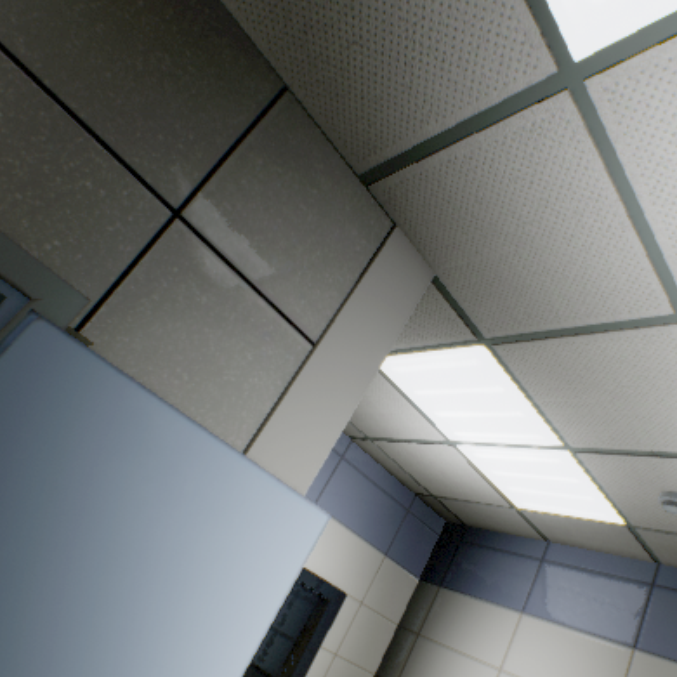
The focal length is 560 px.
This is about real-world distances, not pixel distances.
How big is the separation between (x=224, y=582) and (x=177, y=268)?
1.03 m

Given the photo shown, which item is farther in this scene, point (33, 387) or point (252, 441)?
point (252, 441)

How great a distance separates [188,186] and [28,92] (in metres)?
0.46

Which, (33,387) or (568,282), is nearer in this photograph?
(33,387)

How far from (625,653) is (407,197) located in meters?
3.55

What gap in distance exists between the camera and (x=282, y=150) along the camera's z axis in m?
2.26

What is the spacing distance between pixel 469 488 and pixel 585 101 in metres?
3.52

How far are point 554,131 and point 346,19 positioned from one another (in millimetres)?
740

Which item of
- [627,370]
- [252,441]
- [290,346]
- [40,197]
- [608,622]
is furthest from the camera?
[608,622]

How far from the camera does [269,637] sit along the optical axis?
451 centimetres

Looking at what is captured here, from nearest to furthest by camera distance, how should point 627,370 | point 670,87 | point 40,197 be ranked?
point 670,87
point 40,197
point 627,370

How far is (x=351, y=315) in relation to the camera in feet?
7.61

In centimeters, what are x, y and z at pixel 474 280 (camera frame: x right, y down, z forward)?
(63, -25, 251)

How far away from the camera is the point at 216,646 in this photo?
5.50ft

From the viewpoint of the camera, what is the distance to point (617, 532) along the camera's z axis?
12.3ft

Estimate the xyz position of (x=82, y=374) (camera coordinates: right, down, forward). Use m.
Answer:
(-0.69, 0.11, 1.65)

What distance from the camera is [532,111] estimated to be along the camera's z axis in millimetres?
1784

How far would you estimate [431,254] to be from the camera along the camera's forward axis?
254 cm

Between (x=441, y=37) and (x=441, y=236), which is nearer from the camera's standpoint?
(x=441, y=37)

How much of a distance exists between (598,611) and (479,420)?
6.46 ft

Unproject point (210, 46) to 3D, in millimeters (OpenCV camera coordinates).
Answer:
(-407, -966, 2145)

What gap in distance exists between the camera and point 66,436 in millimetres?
1602

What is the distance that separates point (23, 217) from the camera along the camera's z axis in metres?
1.75
